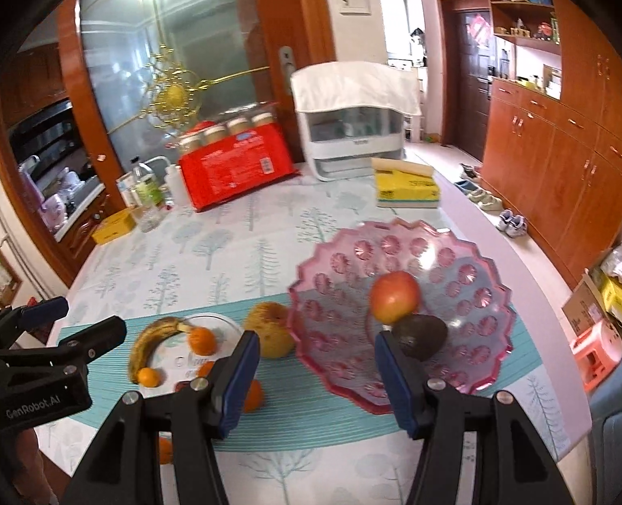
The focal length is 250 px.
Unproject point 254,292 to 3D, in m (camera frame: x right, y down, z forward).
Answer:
(-0.091, 0.063, 0.387)

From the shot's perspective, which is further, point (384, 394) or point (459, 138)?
point (459, 138)

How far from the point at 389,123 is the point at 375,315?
0.483 meters

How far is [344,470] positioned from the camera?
18.3cm

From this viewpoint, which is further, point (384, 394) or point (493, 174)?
point (493, 174)

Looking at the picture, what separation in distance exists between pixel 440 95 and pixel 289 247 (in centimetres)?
323.6

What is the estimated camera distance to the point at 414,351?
9.11 inches

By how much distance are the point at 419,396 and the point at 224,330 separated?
329 mm

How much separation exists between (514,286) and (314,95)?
0.531 m

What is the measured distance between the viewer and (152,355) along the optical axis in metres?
0.317

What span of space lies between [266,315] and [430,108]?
11.398ft

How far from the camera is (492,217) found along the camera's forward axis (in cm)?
155.4

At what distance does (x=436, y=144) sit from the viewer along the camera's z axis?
9.047ft

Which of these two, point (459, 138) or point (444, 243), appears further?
point (459, 138)

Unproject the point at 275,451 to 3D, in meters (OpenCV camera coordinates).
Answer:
(-0.041, 0.219, 0.208)

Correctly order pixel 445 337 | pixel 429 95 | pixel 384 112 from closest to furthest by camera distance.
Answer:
pixel 445 337, pixel 384 112, pixel 429 95

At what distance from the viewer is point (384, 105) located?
0.461m

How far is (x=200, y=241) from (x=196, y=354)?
11.40 inches

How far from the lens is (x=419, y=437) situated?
5.7cm

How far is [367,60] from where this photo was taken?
542mm

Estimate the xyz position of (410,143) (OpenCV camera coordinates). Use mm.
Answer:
(1260, -1425, 2802)

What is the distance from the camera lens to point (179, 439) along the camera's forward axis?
1.85 inches

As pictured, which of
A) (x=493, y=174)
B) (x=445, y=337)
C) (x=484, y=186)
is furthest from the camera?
(x=484, y=186)
